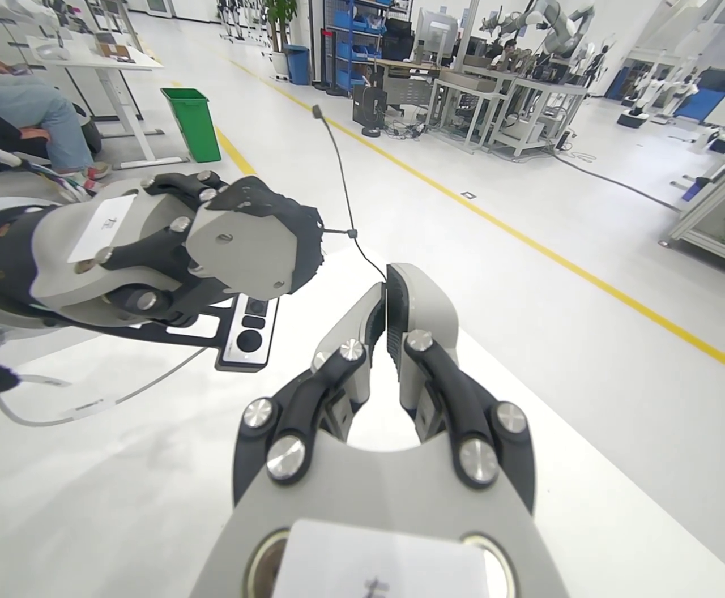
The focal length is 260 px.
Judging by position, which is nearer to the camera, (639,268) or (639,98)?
(639,268)

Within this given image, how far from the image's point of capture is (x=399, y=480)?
5.5 centimetres

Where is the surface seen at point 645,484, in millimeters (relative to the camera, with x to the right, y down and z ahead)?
(972, 763, 935)

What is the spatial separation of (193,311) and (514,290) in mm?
1724

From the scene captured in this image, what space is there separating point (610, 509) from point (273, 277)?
47.3cm

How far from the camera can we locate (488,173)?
9.545ft

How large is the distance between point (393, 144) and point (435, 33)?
5.069ft

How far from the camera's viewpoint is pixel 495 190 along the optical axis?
260.7 cm

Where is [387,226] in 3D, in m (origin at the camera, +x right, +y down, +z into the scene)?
(0.020, -0.393, 1.885)

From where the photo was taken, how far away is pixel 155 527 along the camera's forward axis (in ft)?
0.794

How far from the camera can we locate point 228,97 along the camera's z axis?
348.0 cm

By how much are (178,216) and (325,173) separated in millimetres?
2477

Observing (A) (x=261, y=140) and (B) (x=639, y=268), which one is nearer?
(B) (x=639, y=268)

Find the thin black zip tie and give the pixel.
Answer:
(340, 170)

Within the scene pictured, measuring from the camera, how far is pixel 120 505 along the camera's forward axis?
0.814 feet

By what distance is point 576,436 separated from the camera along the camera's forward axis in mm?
363

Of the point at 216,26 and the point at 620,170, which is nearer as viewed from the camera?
the point at 620,170

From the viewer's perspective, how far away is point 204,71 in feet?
13.696
